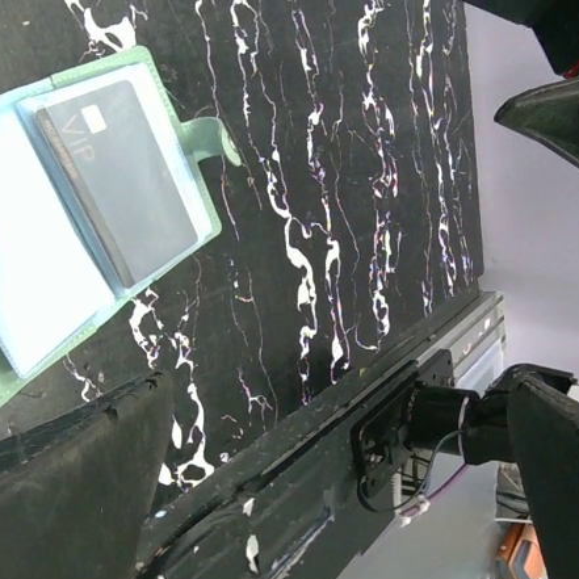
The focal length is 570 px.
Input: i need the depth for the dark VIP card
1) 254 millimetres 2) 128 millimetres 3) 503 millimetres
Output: 1) 254 millimetres
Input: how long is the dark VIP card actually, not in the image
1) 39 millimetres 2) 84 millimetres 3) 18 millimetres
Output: 2) 84 millimetres
